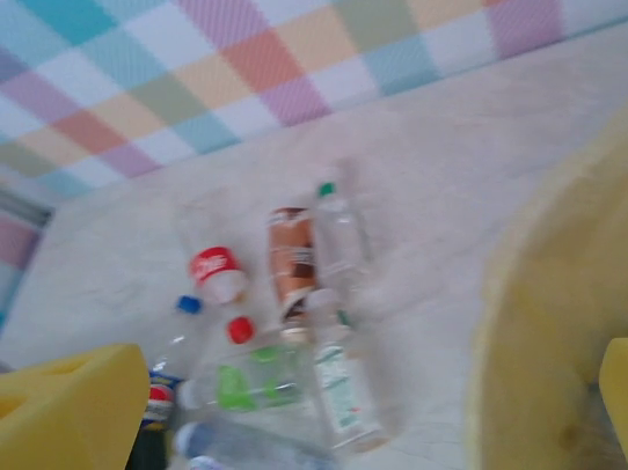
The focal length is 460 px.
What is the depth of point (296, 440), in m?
0.474
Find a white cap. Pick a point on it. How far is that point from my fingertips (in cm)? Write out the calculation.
Where the fingertips would meet: pixel (372, 365), depth ~ 9.3 cm
White cap: pixel (189, 401), depth ~ 53.0 cm
Ahead = object depth - fingertip depth = 53.0 - 9.3 = 43.7 cm
Right of the fingertips ~ -20.8 cm
Down from the fingertips ~ 20.9 cm
Distance = sqrt(ahead**2 + right**2 + down**2) = sqrt(43.7**2 + (-20.8)**2 + 20.9**2) = 52.7 cm
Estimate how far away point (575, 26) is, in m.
0.598
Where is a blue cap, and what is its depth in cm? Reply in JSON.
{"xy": [189, 305], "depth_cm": 59.6}
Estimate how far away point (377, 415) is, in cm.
42.4
